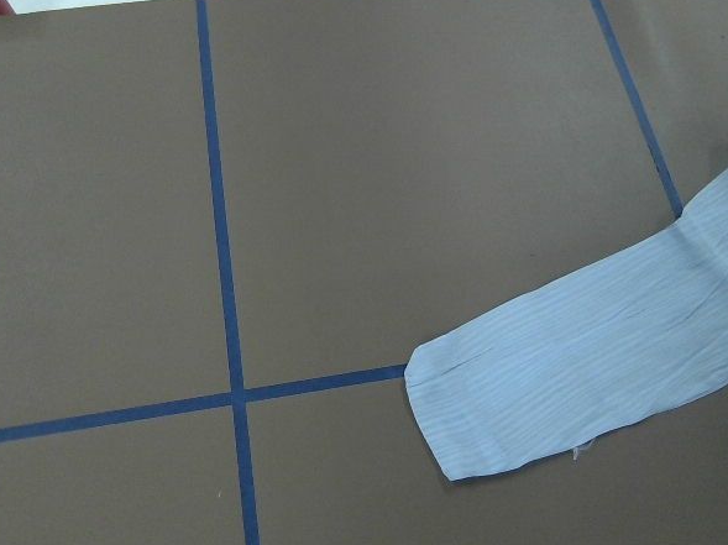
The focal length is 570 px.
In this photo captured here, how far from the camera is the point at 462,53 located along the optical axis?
22.39 inches

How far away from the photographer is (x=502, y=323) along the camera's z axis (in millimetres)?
473

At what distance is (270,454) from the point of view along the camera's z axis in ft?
1.404

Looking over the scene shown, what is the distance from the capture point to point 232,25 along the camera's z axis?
22.31 inches

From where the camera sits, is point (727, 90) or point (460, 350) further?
point (727, 90)

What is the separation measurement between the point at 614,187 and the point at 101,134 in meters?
0.465

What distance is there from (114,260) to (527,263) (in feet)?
1.138

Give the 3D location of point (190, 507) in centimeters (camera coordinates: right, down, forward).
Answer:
(-12.5, 17.0, 41.3)

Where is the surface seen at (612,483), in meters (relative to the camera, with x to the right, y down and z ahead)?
(0.188, 0.160, 0.433)

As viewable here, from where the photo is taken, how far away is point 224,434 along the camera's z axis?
431 millimetres

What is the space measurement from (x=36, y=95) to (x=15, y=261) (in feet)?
0.537

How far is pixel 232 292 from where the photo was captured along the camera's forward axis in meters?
0.471

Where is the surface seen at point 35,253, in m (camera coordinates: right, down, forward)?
(-0.272, -0.015, 0.475)

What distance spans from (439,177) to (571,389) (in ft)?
0.700

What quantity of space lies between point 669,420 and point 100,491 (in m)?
0.436

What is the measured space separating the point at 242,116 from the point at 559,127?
0.295m

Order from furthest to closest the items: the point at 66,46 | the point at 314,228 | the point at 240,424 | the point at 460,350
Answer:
1. the point at 66,46
2. the point at 314,228
3. the point at 460,350
4. the point at 240,424

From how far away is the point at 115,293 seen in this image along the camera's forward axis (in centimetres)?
46.6

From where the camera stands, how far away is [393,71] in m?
0.557

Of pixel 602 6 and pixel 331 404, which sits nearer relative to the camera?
pixel 331 404

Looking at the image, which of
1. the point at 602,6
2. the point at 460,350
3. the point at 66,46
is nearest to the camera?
the point at 460,350

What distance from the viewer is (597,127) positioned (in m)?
0.546

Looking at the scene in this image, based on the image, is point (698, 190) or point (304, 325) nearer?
point (304, 325)
